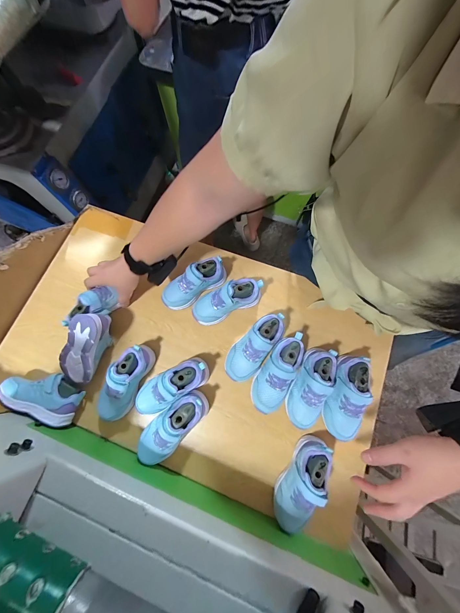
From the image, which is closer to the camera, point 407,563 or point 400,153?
point 400,153

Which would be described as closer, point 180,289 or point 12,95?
point 180,289

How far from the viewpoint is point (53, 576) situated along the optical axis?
0.883 feet

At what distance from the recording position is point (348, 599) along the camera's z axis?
341mm

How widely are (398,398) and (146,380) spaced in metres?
1.216

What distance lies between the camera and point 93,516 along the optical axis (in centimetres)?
37.8

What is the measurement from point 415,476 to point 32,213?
146.5 cm

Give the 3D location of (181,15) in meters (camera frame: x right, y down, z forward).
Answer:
(-0.098, -0.586, 0.489)

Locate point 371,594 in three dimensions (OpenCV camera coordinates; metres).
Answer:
(0.202, 0.411, 0.374)

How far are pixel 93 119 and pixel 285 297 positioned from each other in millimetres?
1010

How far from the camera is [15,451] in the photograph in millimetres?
358

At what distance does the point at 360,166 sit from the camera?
0.197 meters

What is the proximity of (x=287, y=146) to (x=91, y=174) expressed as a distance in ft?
3.558

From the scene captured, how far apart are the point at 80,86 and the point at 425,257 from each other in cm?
121.1

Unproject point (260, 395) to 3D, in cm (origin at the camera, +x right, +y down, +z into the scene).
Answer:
(5.8, 17.1, 49.3)

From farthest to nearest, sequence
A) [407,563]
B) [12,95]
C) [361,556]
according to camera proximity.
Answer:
1. [12,95]
2. [361,556]
3. [407,563]

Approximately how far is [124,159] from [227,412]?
1213 mm

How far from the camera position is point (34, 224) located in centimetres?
116.9

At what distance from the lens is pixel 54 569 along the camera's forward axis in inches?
10.81

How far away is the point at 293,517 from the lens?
0.441 m

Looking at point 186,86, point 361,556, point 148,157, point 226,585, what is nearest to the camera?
point 226,585

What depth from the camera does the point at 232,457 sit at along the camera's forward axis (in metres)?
0.505

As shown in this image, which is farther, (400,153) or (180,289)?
(180,289)
